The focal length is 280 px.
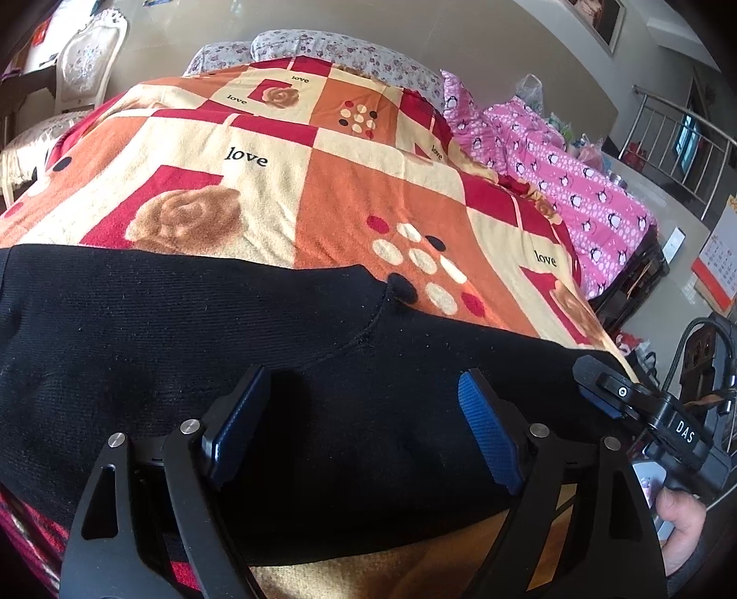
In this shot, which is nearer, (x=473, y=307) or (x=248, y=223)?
(x=248, y=223)

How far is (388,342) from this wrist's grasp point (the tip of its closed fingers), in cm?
2.3

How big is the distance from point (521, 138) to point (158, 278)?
1.44 metres

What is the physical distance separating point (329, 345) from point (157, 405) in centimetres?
8.4

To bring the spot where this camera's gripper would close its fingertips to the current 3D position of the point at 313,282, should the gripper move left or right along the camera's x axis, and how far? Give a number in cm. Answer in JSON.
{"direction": "left", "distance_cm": 2.9}

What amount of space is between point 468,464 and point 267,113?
72.6cm

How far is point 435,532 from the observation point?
0.10 metres

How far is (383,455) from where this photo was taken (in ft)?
0.35

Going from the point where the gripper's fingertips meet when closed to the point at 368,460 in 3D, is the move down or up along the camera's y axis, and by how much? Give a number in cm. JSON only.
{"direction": "down", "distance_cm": 3.1}

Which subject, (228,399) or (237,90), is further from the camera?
(237,90)

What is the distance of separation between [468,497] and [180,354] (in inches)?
5.72

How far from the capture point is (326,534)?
0.08 metres

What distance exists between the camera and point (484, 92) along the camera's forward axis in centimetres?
112.0

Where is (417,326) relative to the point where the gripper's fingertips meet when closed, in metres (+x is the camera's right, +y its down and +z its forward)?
(0.030, -0.020, 0.030)

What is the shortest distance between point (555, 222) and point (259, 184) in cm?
97.8

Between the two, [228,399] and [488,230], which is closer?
[228,399]

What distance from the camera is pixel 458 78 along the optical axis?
835mm

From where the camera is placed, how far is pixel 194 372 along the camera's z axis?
0.328ft

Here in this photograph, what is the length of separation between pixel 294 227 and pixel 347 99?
2.280 feet

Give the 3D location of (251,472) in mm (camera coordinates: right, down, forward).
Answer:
(-42, 64, 85)

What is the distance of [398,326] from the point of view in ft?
0.51

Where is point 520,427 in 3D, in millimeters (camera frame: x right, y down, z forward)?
(47, 38, 70)

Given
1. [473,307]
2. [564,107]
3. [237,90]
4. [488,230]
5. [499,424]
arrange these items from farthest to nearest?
[564,107] → [237,90] → [488,230] → [473,307] → [499,424]

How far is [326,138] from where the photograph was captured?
0.35 metres

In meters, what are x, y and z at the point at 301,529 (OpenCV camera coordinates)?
(-0.024, 0.087, 0.079)

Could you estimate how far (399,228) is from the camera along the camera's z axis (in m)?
0.31

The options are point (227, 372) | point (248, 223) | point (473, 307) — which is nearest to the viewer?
point (227, 372)
